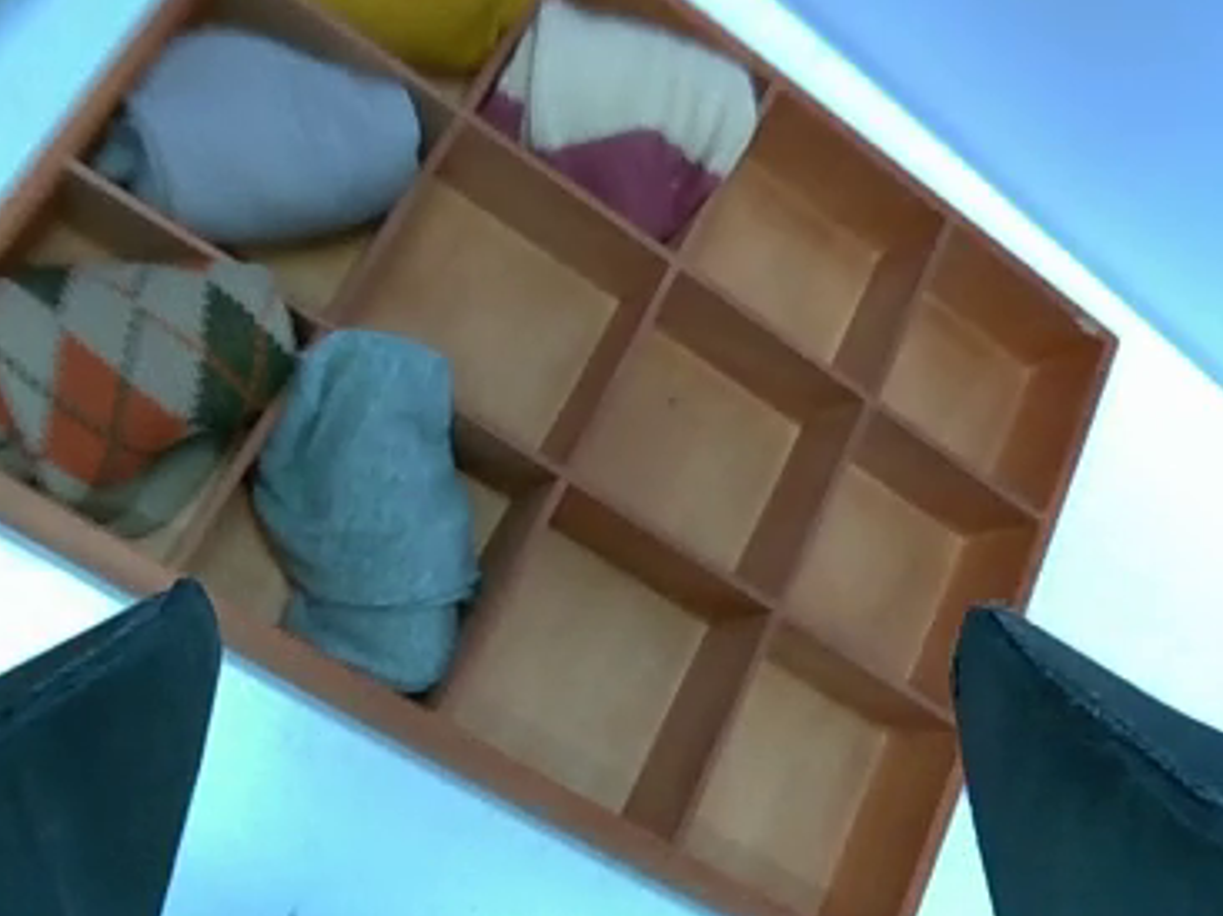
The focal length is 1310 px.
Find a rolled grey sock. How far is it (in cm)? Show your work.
Pixel: (372, 506)
Endpoints: (336, 332), (388, 685)
Size in pixels = sqrt((388 - 336)**2 + (685 - 332)**2) = 357 px
Actual size ~ 10.1 cm
Distance from the camera = focal length * actual size / size in pixels = 1310 * 10.1 / 357 = 37.1 cm
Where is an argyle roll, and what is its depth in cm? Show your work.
Pixel: (111, 356)
Endpoints: (39, 490), (168, 264)
Size in pixels = sqrt((168 - 39)**2 + (490 - 264)**2) = 260 px
Actual size ~ 6.9 cm
Distance from the camera = focal length * actual size / size in pixels = 1310 * 6.9 / 260 = 34.8 cm
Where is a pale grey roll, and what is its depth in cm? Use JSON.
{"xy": [258, 128], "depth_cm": 37.6}
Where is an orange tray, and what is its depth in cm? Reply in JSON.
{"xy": [900, 910], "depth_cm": 42.5}
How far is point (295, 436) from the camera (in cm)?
37.0
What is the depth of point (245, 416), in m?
0.36
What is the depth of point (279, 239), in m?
0.40
